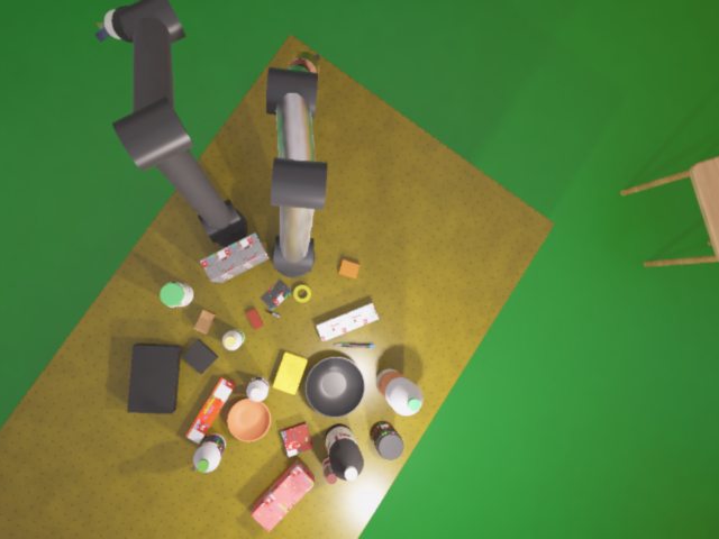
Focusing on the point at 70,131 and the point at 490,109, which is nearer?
the point at 70,131

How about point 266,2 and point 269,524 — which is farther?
point 266,2

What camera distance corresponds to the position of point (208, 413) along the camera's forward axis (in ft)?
4.71

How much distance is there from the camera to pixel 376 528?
7.437 ft

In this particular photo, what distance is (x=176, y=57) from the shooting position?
224.3 cm

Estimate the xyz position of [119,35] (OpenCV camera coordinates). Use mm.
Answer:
(-507, -496, 1028)

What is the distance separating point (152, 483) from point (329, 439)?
21.45 inches

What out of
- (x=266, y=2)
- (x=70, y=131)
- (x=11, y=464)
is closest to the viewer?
(x=11, y=464)

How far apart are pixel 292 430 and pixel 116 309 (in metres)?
0.64

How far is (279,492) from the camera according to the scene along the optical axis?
1423 mm

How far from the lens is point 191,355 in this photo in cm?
144.9

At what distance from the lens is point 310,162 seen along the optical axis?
1002 millimetres

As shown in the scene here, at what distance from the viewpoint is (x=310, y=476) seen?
145.5 centimetres

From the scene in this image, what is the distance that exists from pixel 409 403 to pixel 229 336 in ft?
1.74

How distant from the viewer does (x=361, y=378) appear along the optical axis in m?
1.50

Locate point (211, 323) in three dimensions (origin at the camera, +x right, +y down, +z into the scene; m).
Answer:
(-0.447, 0.165, 1.477)

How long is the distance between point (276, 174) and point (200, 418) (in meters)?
0.83

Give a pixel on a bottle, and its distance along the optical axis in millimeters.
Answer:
(399, 392), 1297 millimeters

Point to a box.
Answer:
(235, 258)
